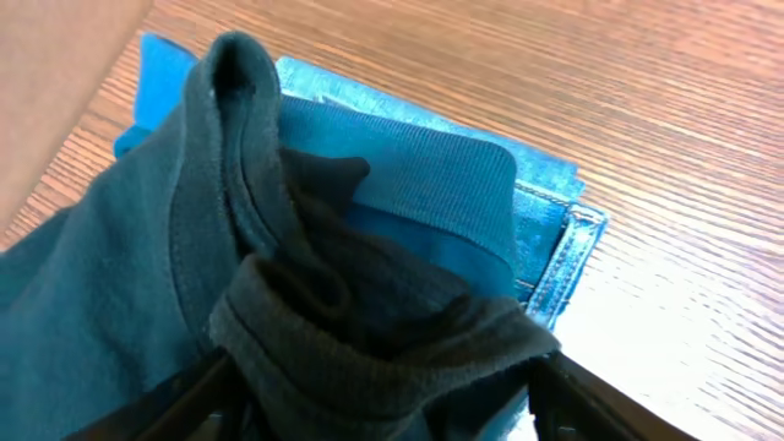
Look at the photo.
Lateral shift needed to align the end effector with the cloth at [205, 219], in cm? Left: 4.3 centimetres.
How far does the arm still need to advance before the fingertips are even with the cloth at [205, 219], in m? ~0.012 metres.
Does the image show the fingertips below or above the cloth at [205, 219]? Below.
